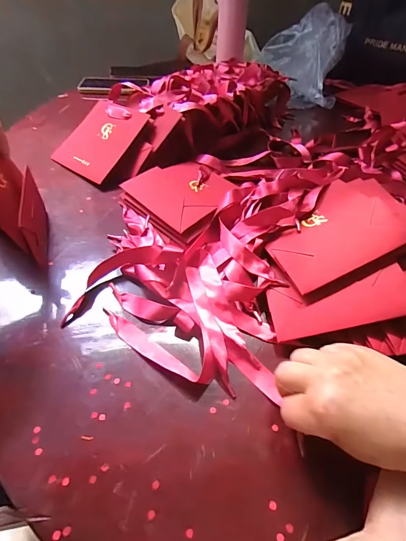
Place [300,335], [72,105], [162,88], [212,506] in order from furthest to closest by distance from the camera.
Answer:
[72,105], [162,88], [300,335], [212,506]

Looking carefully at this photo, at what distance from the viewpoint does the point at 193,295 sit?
357mm

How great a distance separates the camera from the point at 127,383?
0.306m

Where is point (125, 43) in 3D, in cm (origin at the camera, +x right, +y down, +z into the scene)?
(-27.9, -81.4, 116.3)

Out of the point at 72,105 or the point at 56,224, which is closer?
the point at 56,224

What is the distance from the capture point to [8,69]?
3.393 ft

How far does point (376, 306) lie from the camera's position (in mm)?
315

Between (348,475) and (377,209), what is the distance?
0.868 feet

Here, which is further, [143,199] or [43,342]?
[143,199]

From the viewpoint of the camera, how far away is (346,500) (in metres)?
0.244

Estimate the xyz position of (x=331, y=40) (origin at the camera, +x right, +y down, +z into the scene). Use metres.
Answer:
(0.322, -0.575, 0.795)

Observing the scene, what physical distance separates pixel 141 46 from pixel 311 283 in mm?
1249

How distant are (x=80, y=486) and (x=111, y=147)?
0.468 m

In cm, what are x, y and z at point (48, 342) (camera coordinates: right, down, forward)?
(-15.5, 7.2, 33.5)

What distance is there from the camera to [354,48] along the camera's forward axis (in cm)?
90.3

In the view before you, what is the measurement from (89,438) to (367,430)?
0.697ft

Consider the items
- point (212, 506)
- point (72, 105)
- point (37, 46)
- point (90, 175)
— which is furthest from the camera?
point (37, 46)

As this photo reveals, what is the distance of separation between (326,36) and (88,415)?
0.969 m

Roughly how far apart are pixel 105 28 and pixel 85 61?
0.140 m

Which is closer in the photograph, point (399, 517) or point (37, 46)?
point (399, 517)

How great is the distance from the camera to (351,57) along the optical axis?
923 millimetres

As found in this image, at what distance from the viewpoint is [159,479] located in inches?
10.11

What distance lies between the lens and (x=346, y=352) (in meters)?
0.244
